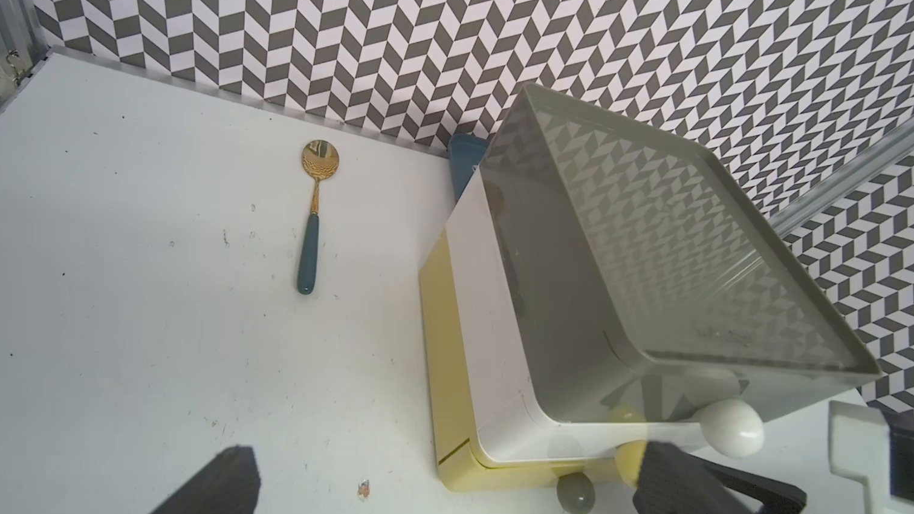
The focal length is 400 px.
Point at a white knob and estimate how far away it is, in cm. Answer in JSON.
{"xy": [730, 421], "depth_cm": 22.1}
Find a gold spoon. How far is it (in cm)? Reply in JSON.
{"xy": [319, 155], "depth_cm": 47.0}
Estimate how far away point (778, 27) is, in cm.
52.4
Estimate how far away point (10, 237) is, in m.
0.313
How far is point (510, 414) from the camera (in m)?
0.241
